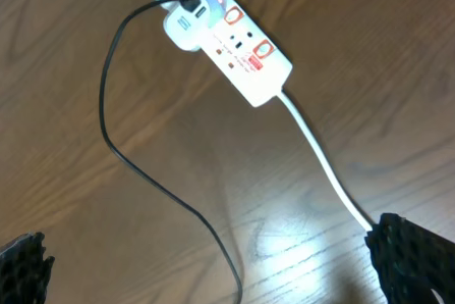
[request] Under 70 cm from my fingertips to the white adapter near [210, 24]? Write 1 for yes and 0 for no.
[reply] 1
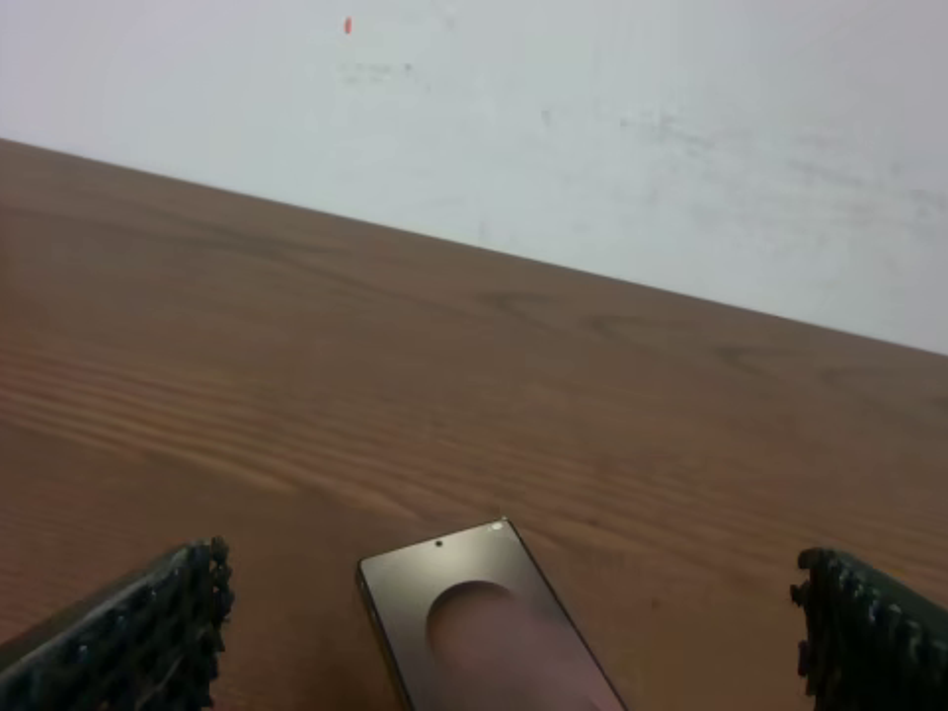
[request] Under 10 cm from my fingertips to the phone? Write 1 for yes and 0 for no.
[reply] 0
